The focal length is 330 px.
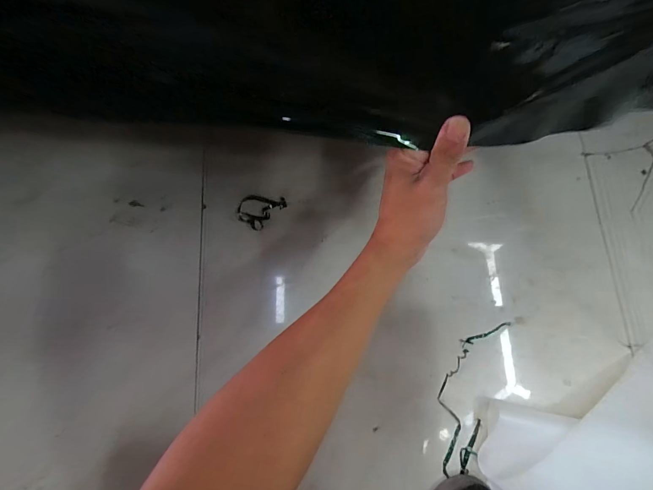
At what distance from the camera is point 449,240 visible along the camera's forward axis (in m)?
0.488

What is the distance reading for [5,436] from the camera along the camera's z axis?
0.422 metres

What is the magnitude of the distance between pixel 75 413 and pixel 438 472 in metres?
0.488

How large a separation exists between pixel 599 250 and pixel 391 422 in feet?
1.300

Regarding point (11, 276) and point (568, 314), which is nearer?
point (568, 314)

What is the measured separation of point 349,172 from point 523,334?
13.45 inches

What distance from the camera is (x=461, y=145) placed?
0.242 metres

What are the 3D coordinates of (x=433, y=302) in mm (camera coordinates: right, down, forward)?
(154, 82, 478)

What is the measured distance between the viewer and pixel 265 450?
0.199 meters

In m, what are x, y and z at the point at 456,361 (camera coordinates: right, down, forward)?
(0.179, 0.161, 0.459)

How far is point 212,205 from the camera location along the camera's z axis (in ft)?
1.642

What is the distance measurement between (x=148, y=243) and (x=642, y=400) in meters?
0.710

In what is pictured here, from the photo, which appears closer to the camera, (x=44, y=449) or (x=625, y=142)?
(x=44, y=449)

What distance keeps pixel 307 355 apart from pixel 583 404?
417 millimetres

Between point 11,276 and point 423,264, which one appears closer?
point 423,264

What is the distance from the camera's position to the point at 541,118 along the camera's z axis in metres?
0.241

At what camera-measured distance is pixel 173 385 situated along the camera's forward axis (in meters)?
0.501

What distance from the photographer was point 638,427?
424 millimetres

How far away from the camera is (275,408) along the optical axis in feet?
0.674

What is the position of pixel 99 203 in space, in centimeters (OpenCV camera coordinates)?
(-37.5, -6.8, 54.8)

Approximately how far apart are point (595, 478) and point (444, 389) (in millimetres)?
197
